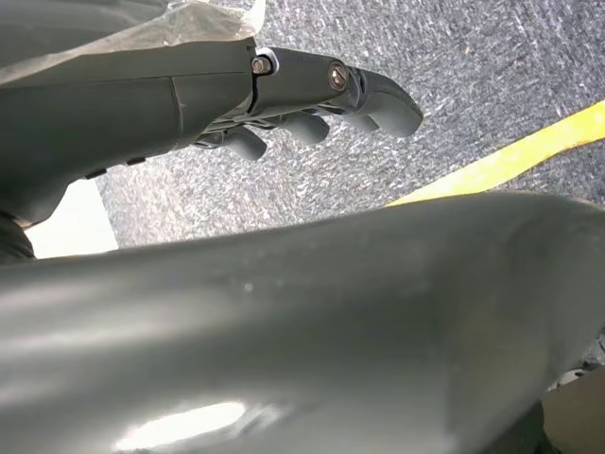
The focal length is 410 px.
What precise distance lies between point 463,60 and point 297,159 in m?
0.41

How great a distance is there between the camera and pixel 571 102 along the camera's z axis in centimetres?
58.5

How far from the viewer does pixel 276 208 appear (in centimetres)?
102.9

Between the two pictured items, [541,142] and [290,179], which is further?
[290,179]

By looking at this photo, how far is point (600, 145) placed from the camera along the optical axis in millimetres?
574

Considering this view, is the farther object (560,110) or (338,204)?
(338,204)

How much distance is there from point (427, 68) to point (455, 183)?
0.20m

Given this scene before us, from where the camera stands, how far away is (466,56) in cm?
65.9

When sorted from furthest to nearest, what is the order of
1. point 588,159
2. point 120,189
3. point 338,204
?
point 120,189 → point 338,204 → point 588,159

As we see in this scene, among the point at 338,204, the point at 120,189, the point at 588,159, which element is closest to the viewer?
the point at 588,159

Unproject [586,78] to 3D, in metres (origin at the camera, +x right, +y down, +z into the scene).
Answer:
(0.398, -0.208, 0.567)

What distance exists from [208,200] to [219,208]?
0.178 feet

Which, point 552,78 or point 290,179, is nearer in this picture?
point 552,78

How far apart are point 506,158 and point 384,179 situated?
0.750 ft

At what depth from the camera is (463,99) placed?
0.68 m

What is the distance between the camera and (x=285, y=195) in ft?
3.27

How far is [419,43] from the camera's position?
703mm

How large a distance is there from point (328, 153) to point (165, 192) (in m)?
0.69

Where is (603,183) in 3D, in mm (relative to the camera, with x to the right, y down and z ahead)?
(430, -63, 580)

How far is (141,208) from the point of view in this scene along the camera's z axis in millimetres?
1475

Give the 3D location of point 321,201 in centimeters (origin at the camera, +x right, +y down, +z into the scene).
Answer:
(4.4, -5.7, 92.8)

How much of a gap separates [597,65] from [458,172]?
24.2 centimetres

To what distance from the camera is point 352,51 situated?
790mm
